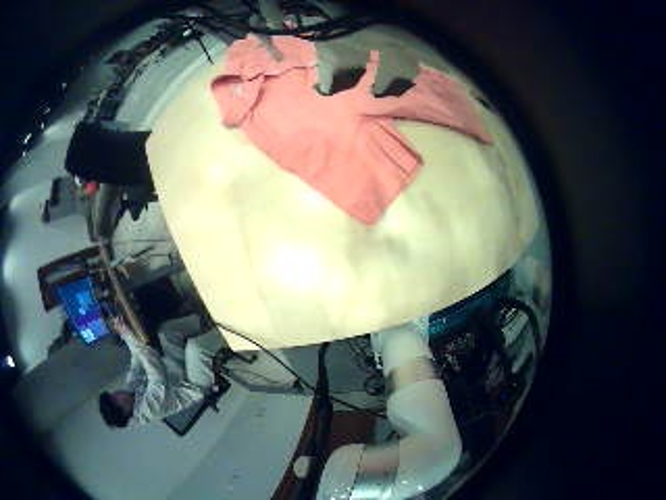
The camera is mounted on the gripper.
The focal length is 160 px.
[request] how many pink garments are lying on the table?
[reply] there is one pink garment on the table.
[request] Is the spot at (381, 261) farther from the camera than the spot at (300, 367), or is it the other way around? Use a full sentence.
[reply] Between the spot at (381, 261) and the spot at (300, 367), the more distant from the lens is the spot at (300, 367).
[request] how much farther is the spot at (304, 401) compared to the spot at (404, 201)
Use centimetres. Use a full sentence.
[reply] How much farther the spot at (304, 401) is than the spot at (404, 201) from the camera: 114.6 cm.
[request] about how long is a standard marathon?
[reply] about 42.2 km
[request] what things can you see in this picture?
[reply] i can see a pink shirt on a pale table, a white robot arm, a person sitting down, a lit-up screen and some cables.
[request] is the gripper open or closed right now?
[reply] it looks open, with a gap between the fingers
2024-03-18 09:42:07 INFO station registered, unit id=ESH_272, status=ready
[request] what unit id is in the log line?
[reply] ESH_272
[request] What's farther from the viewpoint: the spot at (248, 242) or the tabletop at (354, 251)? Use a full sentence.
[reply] Of the spot at (248, 242) and the tabletop at (354, 251), the one farther from the camera is the spot at (248, 242).
